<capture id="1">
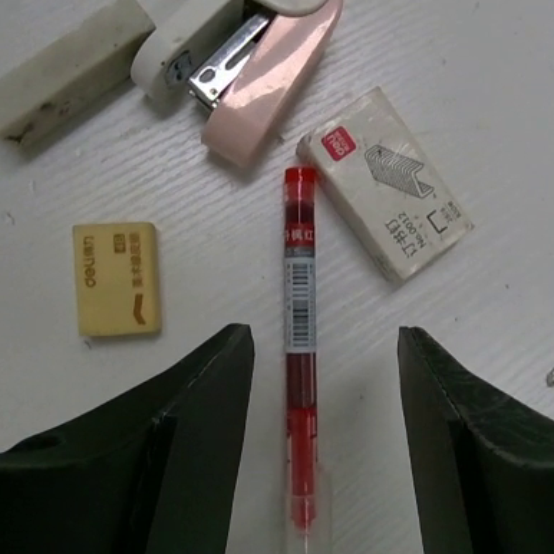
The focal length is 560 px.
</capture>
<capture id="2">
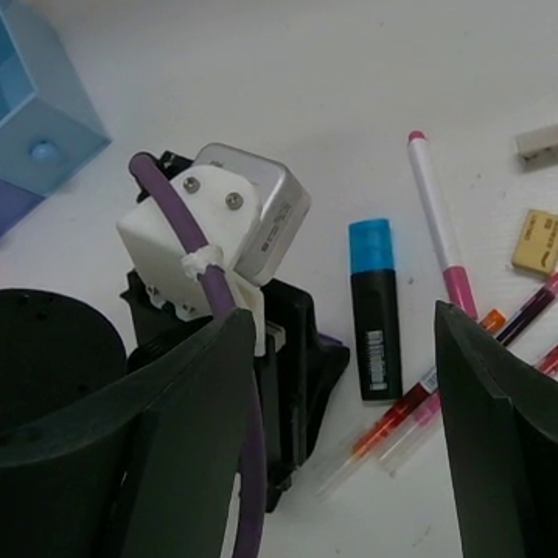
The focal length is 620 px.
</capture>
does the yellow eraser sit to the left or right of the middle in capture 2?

right

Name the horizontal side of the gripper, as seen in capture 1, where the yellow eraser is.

left

